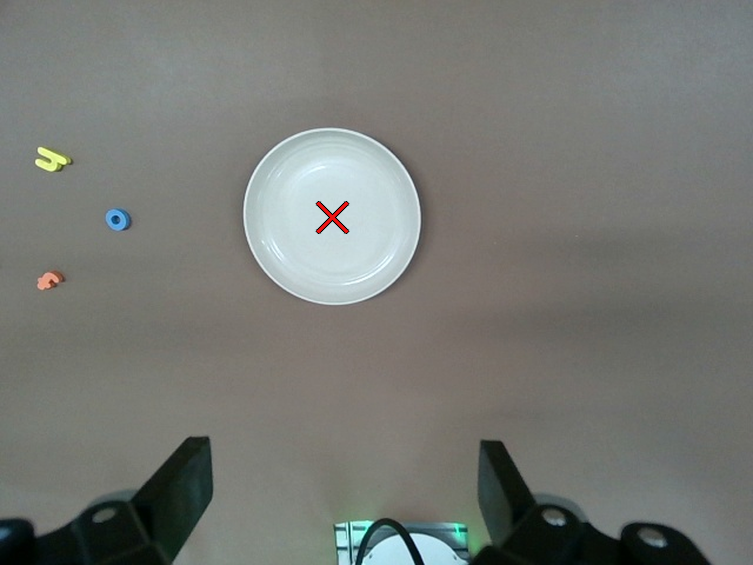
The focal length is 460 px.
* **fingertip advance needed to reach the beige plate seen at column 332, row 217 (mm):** 377
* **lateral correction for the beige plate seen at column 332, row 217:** left
